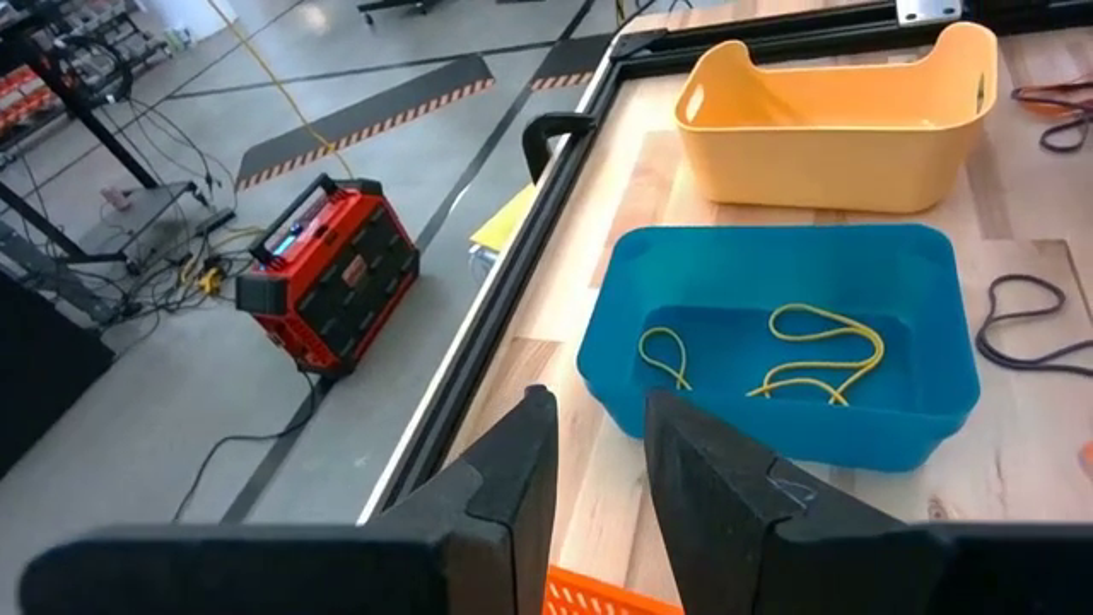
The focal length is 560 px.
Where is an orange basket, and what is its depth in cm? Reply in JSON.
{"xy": [567, 588], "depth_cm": 24.0}
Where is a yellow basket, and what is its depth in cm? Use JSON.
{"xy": [841, 137], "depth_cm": 36.0}
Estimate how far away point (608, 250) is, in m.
0.462
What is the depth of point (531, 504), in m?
0.069
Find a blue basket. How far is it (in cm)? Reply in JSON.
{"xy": [701, 281], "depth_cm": 37.5}
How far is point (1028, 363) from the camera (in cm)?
30.1
